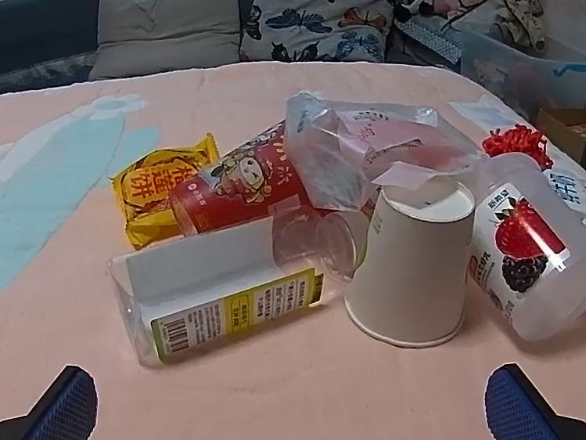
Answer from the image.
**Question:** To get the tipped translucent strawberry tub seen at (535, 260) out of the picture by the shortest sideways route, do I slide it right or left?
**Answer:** right

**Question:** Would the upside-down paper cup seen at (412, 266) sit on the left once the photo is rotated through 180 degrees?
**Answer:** yes

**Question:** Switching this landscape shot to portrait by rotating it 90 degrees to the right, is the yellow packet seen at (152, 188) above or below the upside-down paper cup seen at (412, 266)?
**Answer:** above

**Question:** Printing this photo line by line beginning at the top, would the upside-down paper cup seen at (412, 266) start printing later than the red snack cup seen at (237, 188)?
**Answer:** yes

